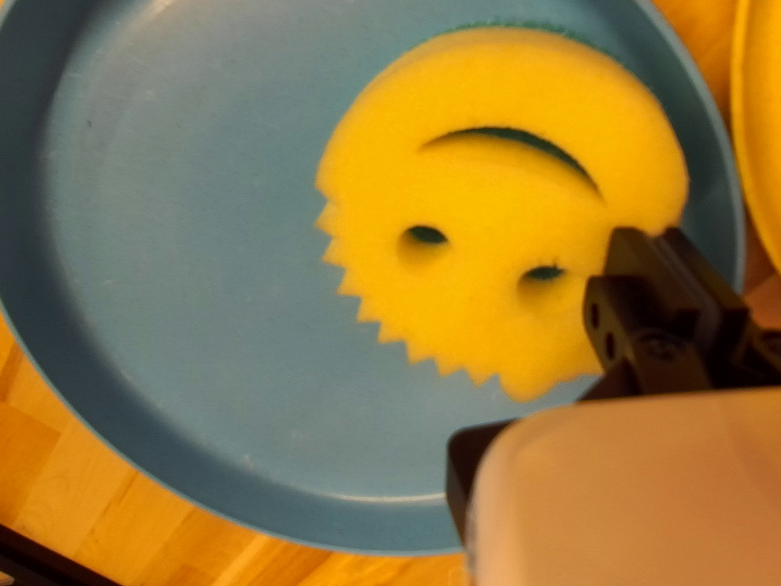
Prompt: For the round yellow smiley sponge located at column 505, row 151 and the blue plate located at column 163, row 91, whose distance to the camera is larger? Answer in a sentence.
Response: Between the round yellow smiley sponge located at column 505, row 151 and the blue plate located at column 163, row 91, the one lying at greater depth is the blue plate.

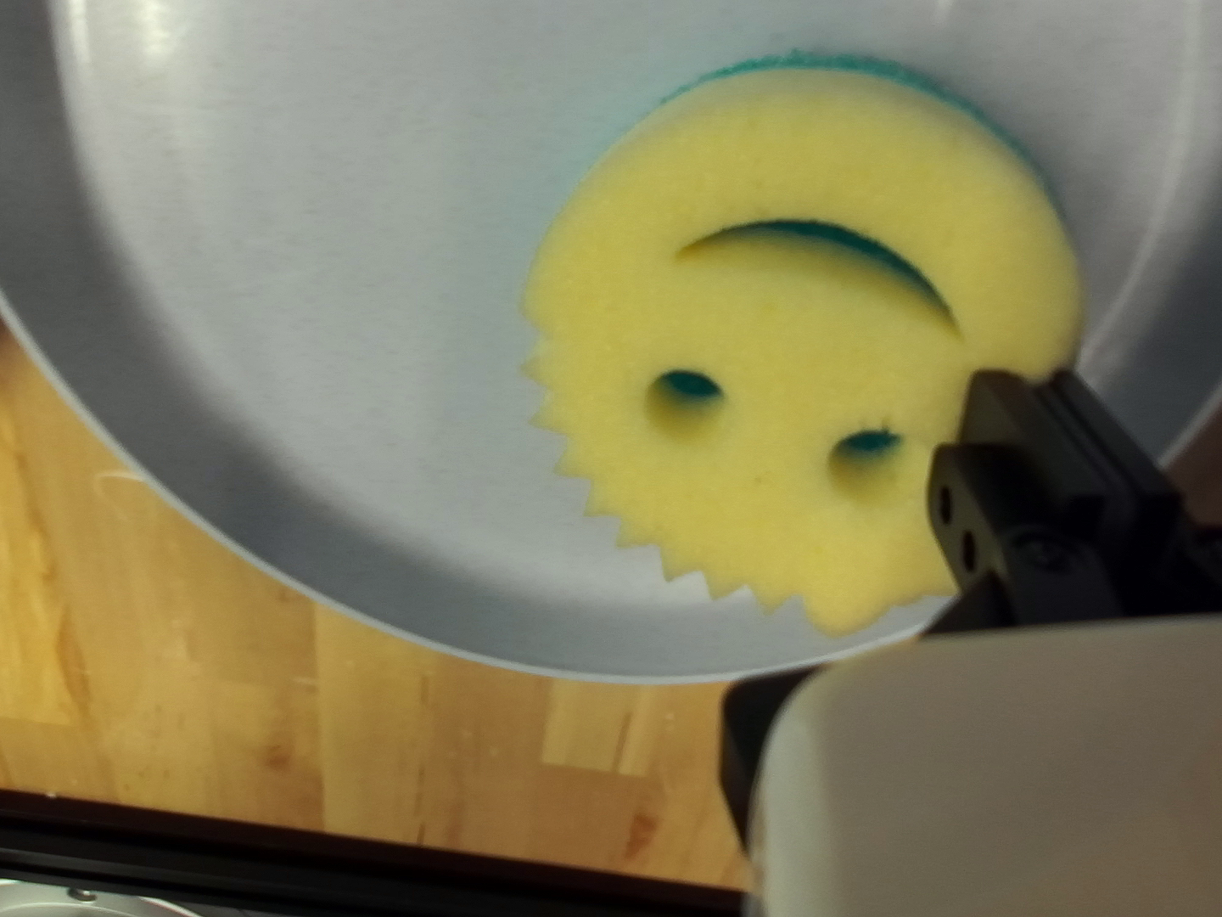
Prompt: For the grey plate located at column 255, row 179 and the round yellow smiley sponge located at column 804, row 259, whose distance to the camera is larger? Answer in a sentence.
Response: Between the grey plate located at column 255, row 179 and the round yellow smiley sponge located at column 804, row 259, the one lying at greater depth is the grey plate.

